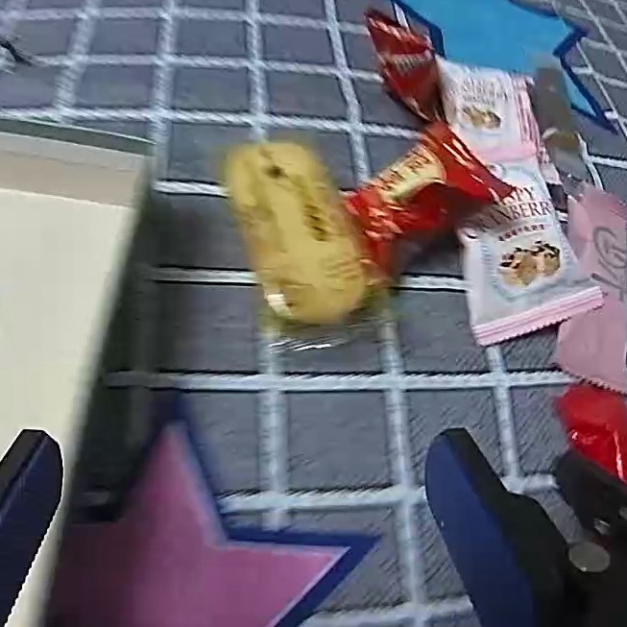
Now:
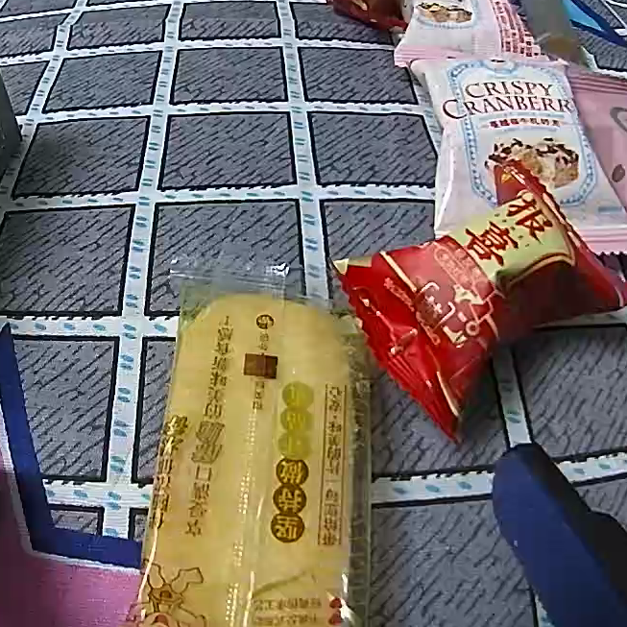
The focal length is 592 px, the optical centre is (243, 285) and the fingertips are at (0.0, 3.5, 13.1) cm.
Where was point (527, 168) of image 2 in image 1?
[526, 267]
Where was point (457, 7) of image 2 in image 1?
[490, 111]
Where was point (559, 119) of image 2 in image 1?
[551, 222]
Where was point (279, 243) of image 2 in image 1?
[364, 320]
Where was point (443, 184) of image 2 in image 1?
[472, 280]
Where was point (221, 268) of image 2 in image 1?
[327, 339]
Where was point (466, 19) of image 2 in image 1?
[496, 125]
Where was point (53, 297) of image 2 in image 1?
[206, 358]
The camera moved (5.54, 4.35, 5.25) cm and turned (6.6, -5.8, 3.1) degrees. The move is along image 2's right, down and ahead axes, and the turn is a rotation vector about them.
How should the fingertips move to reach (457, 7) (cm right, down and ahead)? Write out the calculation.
Same point in image 1: (490, 111)
Lens distortion: too large to triangulate
Estimated depth ~ 18.7 cm
Right of the camera ~ 7.7 cm
Down from the camera ~ -10.1 cm
From the fingertips = (right, down, depth) - fingertips = (7.7, -10.1, 18.7) - (0.0, 3.5, 13.1) = (7.7, -13.6, 5.6) cm
Would the fingertips close on that exact spot? no
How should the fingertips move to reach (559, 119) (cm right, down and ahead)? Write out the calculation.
Same point in image 1: (551, 222)
Lens distortion: too large to triangulate
Estimated depth ~ 14.2 cm
Right of the camera ~ 8.7 cm
Down from the camera ~ -4.6 cm
From the fingertips = (right, down, depth) - fingertips = (8.7, -4.6, 14.2) - (0.0, 3.5, 13.1) = (8.7, -8.1, 1.1) cm
Would the fingertips close on that exact spot? no
